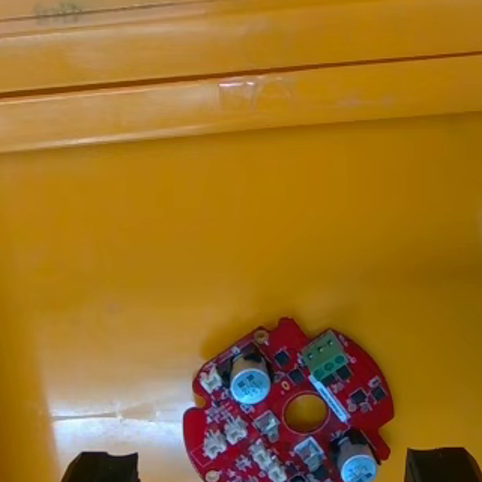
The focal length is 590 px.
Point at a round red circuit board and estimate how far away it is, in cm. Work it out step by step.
Pixel: (290, 436)
Endpoints: (205, 481), (376, 361)
Size in pixels = √((376 - 205)² + (481 - 361)²) = 209 px
True size ≈ 9.1 cm
Distance from the camera = focal length · true size / size in pixels = 590 · 9.1 / 209 = 25.7 cm
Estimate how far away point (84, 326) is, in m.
0.254
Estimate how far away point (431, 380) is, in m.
0.261
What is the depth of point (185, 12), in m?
0.214
